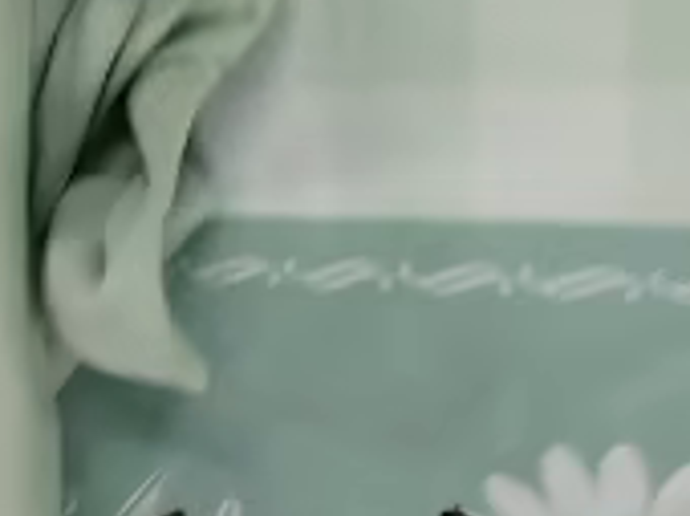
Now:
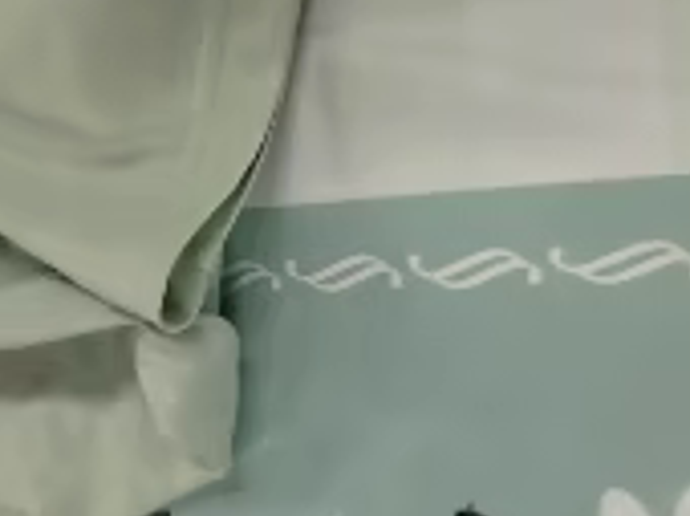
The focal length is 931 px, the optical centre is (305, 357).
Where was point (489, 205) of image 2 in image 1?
[479, 225]
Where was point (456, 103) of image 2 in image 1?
[461, 141]
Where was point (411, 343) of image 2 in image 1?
[399, 332]
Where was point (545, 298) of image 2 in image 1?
[518, 302]
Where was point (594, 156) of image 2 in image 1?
[569, 195]
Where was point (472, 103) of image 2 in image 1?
[475, 143]
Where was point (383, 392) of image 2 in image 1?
[369, 371]
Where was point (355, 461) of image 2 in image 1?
[337, 427]
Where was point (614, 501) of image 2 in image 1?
[555, 462]
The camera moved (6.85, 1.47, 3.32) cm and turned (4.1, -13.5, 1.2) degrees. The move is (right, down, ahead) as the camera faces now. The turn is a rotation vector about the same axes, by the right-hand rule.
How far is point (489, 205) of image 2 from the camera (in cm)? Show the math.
In image 1: (479, 225)
Lens distortion: small
With the camera's turn undone = (479, 225) rotated by (-4.1, 13.5, -1.2) degrees = (716, 279)
Shift in x = 716 - 489 = 227 px
Pixels from centre = 716 - 305 = 411 px
Depth = (focal length * move right - pixels from centre * move ahead) / shift = (931 * 6.85 - 411 * 3.32) / 227 = (6377.35 - 1364.52) / 227 = 5012.83 / 227 = 22.1 cm
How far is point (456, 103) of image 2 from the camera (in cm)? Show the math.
In image 1: (461, 141)
Lens distortion: small
With the camera's turn undone = (461, 141) rotated by (-4.1, 13.5, -1.2) degrees = (692, 192)
Shift in x = 692 - 456 = 236 px
Pixels from centre = 692 - 305 = 387 px
Depth = (focal length * move right - pixels from centre * move ahead) / shift = (931 * 6.85 - 387 * 3.32) / 236 = (6377.35 - 1284.84) / 236 = 5092.51 / 236 = 21.6 cm
